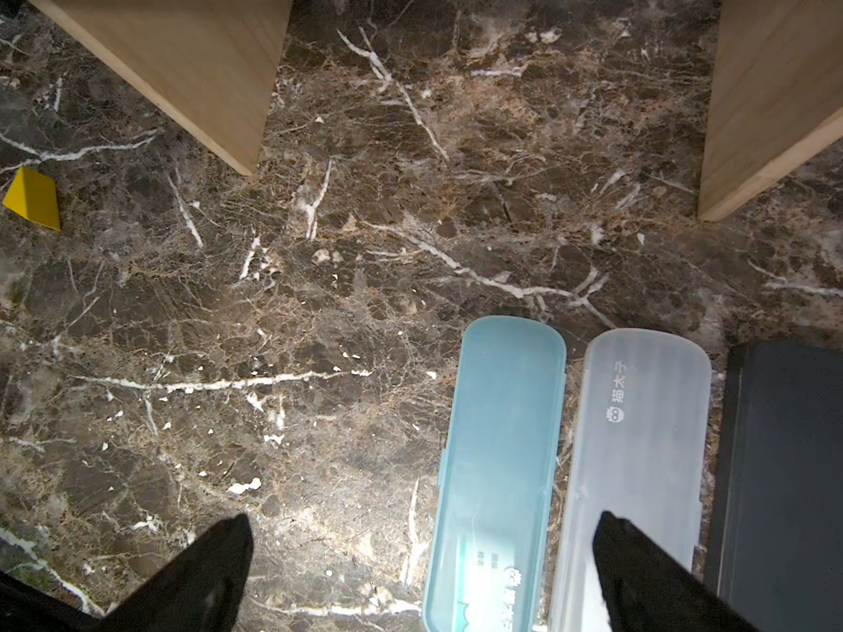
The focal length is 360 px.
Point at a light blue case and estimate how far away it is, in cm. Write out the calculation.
Pixel: (481, 597)
Opposite edges: (440, 473), (552, 488)
Size in pixels = sqrt((552 - 440)**2 + (488 - 473)**2) = 113 px
Actual size ~ 7.6 cm
Distance = focal length * actual size / size in pixels = 360 * 7.6 / 113 = 24.2 cm
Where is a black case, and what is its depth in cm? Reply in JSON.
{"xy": [793, 549], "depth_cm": 20.9}
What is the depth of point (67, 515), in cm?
33.3
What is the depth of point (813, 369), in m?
0.217
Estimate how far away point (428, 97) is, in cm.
31.5
